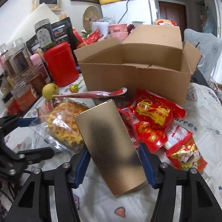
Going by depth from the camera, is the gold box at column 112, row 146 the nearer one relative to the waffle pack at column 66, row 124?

Yes

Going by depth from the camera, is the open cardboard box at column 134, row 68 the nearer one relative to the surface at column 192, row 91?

Yes

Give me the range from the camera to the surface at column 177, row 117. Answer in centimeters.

It's about 13.9 cm away.

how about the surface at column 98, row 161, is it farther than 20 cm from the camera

No

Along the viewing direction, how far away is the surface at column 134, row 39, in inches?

Its depth is about 13.4 in.

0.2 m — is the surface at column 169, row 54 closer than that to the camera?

No

